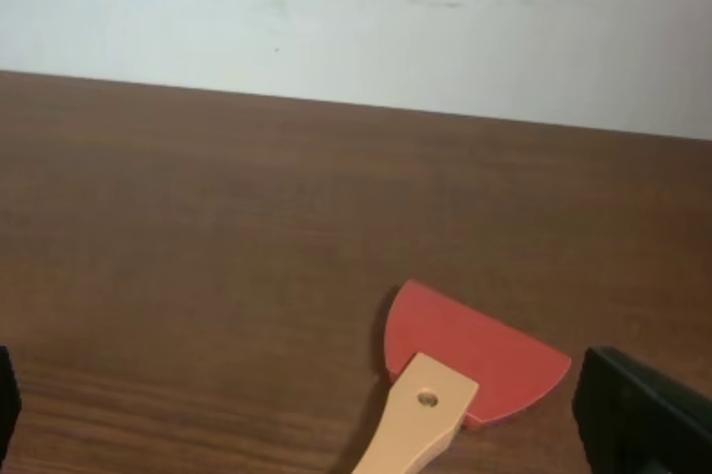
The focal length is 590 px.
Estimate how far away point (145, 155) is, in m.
0.509
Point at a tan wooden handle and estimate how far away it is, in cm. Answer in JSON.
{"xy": [433, 391], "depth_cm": 28.6}
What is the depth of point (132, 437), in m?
0.274
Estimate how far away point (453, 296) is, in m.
0.372
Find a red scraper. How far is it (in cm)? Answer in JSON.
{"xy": [473, 370], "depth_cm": 30.2}
